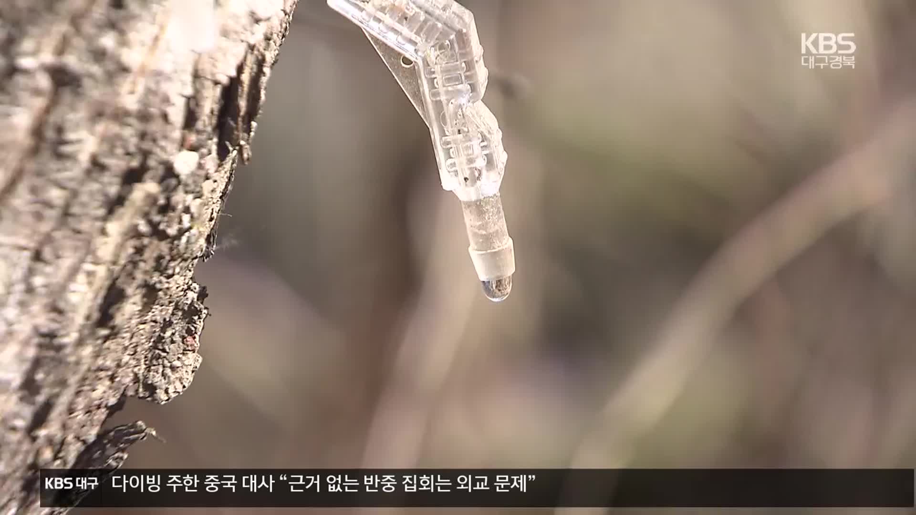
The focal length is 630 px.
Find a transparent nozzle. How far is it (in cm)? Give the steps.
Location: (490, 245)
Edge pixels: (481, 199), (501, 300)
Apparent size = √((501 - 481)² + (300 - 199)²) = 103 px
Actual size ≈ 1.9 cm
Distance = focal length × actual size / apparent size = 630 × 1.9 / 103 = 11.6 cm
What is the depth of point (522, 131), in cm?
15.6
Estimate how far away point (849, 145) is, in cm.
15.9
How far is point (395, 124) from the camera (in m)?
0.149
